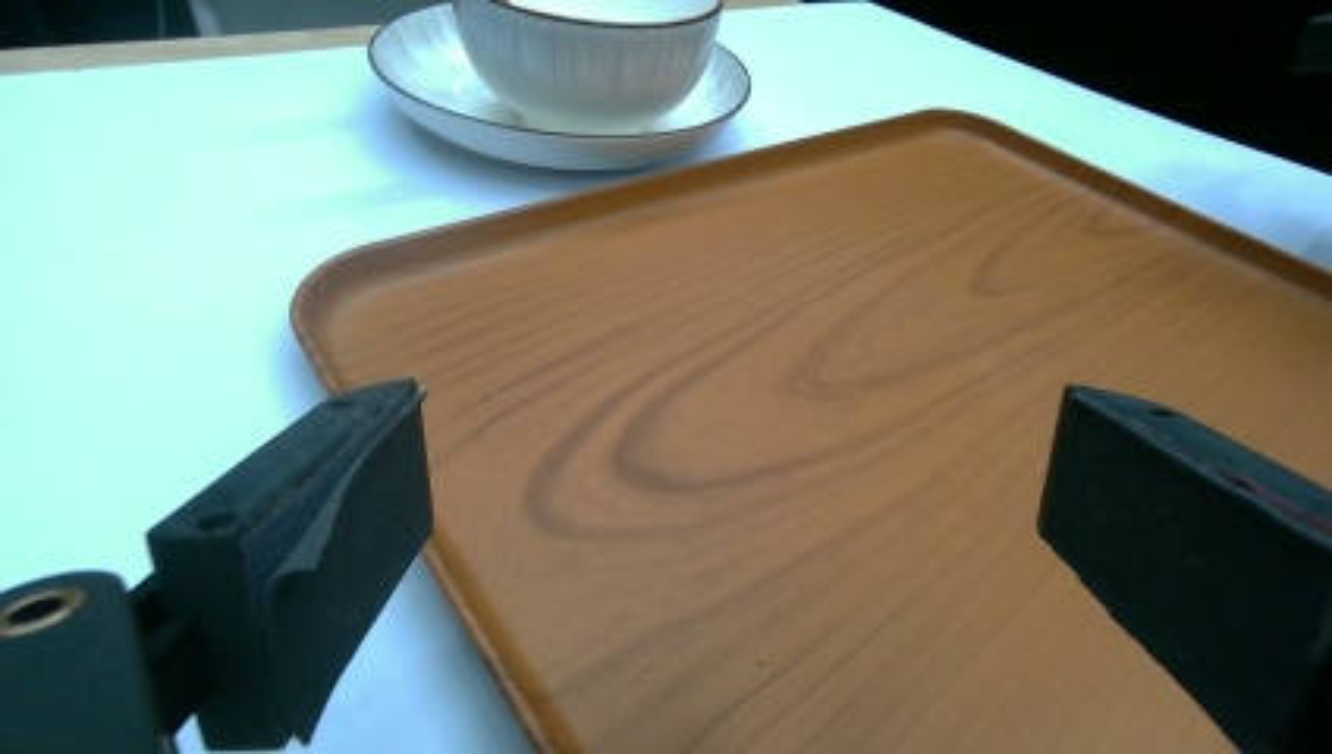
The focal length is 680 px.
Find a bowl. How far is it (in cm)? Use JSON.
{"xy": [589, 64], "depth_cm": 25.8}
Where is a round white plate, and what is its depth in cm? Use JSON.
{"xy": [501, 133], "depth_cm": 26.8}
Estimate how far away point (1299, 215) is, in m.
0.382
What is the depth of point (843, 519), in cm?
18.4
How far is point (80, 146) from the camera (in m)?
0.274
